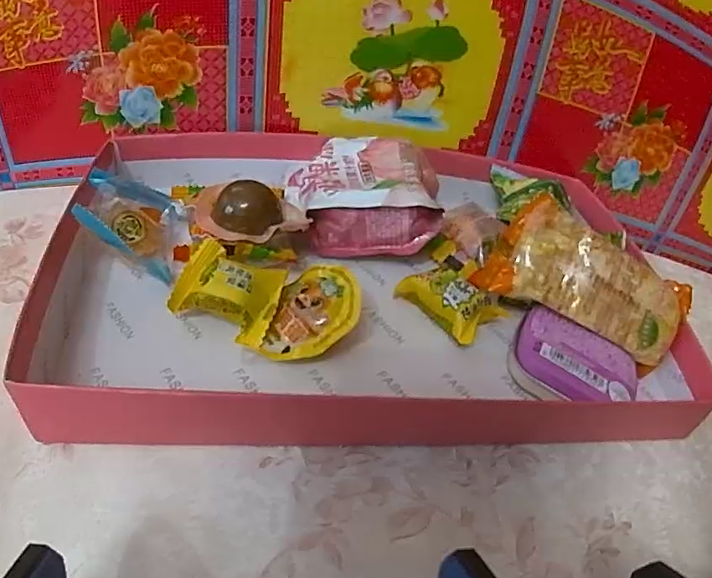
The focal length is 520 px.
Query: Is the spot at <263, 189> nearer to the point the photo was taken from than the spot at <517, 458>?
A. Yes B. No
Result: B. No
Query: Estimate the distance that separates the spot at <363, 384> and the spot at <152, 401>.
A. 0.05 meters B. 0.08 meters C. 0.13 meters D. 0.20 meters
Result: B. 0.08 meters
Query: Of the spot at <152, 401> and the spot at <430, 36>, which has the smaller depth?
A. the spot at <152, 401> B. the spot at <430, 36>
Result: A. the spot at <152, 401>
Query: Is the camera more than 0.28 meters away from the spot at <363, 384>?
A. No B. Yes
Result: A. No
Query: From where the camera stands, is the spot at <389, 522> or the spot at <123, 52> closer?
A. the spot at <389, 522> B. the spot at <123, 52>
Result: A. the spot at <389, 522>
